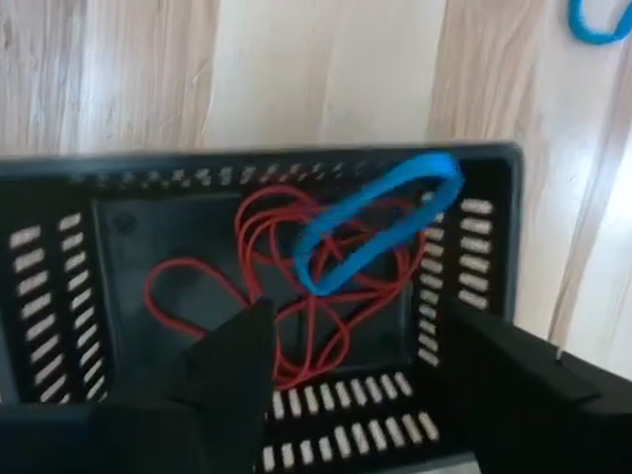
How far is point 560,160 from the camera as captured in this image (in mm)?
200

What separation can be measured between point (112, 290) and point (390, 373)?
0.399 ft

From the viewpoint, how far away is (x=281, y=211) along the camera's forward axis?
0.169 m

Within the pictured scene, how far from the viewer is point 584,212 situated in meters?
0.209

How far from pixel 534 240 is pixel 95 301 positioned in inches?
7.63

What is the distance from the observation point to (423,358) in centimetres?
18.9

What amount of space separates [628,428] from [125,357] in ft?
0.555

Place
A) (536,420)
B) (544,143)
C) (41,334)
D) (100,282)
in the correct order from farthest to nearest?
(544,143) > (100,282) > (41,334) > (536,420)

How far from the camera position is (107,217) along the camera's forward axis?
6.33 inches

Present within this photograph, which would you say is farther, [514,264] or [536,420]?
[514,264]

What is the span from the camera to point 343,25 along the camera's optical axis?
168 millimetres

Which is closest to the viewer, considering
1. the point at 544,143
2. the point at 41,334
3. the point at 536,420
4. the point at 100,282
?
the point at 536,420

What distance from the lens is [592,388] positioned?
61 millimetres

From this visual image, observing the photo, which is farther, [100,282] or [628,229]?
[628,229]

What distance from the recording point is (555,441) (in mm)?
61

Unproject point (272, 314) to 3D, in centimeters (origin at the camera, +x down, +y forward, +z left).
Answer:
(1.7, 9.4, 1.0)

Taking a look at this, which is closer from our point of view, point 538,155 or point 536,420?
point 536,420

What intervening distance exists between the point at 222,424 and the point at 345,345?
0.126m

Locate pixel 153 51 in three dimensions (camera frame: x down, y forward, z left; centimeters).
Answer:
(-6.7, 15.6, 5.8)

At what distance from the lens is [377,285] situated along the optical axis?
0.606 feet

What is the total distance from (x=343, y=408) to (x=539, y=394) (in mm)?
120

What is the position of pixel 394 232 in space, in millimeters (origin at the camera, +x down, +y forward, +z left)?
(-2, 150, -27)

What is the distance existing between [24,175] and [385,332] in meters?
0.146
